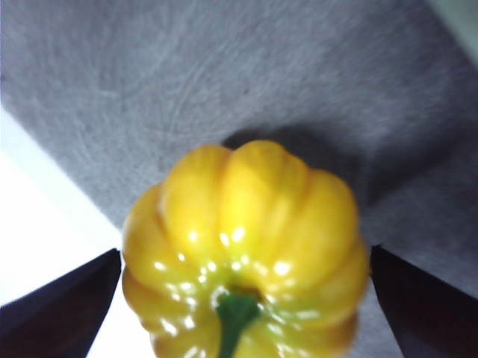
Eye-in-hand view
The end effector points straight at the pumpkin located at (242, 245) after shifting 2 millimeters to the left and 24 millimeters up.
